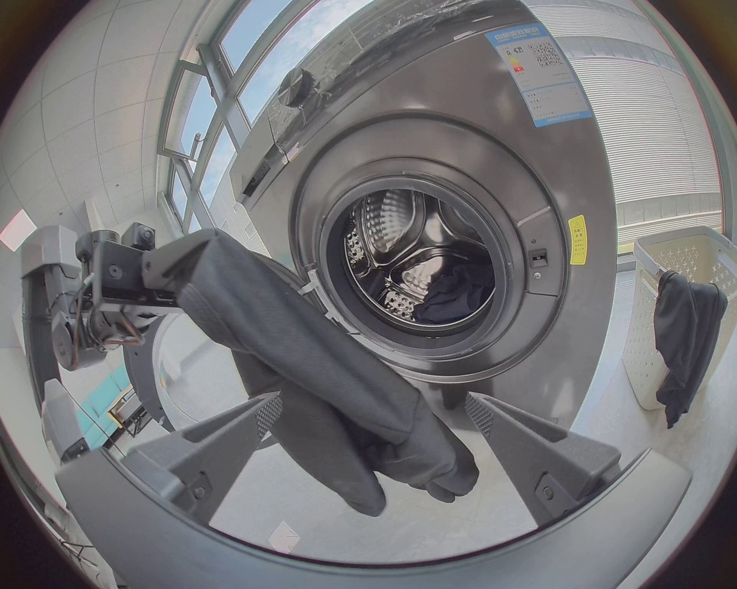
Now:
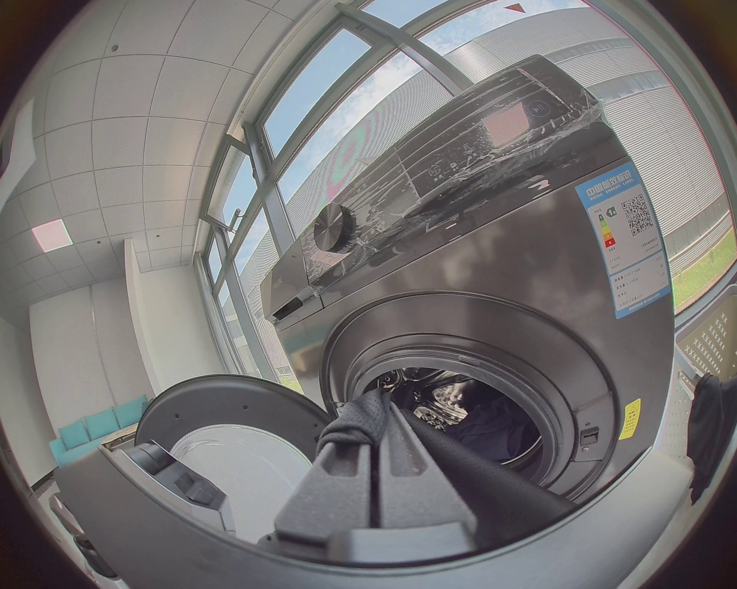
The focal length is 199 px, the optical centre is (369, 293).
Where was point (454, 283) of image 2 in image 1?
[392, 107]
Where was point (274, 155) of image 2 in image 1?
[233, 71]
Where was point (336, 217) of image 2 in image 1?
[297, 78]
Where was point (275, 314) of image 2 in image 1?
[245, 190]
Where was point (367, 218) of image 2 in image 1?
[323, 72]
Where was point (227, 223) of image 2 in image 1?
[187, 152]
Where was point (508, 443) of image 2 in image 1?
[467, 301]
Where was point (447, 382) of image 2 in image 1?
[414, 262]
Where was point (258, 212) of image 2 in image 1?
[219, 131]
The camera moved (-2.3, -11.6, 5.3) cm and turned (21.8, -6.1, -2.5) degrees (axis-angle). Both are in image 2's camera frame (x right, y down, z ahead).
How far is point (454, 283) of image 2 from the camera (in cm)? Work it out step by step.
In image 1: (392, 107)
Lens distortion: too large to triangulate
Depth ≈ 17.2 cm
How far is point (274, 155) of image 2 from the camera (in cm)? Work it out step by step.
In image 1: (233, 71)
Lens distortion: too large to triangulate
Depth ≈ 149.3 cm
